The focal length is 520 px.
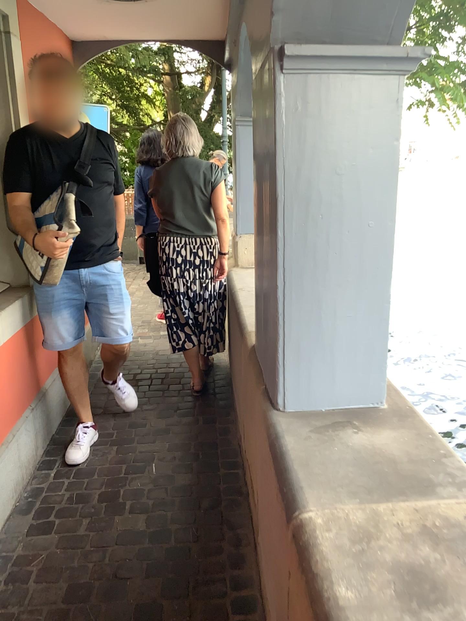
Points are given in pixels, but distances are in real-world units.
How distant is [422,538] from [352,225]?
74 centimetres

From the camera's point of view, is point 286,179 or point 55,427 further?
point 55,427

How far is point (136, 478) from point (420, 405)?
1.39m

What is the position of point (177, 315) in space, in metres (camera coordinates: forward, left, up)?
(3.14, 0.33, -0.07)

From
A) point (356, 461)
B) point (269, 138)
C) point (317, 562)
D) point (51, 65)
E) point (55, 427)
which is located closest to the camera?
point (317, 562)

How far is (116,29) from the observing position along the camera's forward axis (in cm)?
317

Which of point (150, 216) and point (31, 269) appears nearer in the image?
point (31, 269)

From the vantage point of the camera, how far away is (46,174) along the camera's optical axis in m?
2.24

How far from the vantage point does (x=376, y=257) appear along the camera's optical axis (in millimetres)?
1369

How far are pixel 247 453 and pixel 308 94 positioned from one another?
1026 millimetres

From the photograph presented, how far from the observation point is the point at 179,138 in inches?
116

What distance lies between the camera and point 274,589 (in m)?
1.27

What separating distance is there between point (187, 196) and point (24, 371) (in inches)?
51.0

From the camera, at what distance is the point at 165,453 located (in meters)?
2.55

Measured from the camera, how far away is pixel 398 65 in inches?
48.0

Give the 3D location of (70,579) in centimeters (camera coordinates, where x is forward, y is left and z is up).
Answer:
(179, 56, -96)

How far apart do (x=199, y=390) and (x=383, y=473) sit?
7.17 ft

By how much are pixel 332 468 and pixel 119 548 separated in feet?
3.70

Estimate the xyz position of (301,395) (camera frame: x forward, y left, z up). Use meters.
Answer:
(1.44, -0.19, -0.26)

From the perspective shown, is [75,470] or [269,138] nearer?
[269,138]

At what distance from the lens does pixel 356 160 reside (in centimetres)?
129

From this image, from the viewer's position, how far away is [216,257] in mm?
3086

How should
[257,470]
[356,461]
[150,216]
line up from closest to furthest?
[356,461] < [257,470] < [150,216]
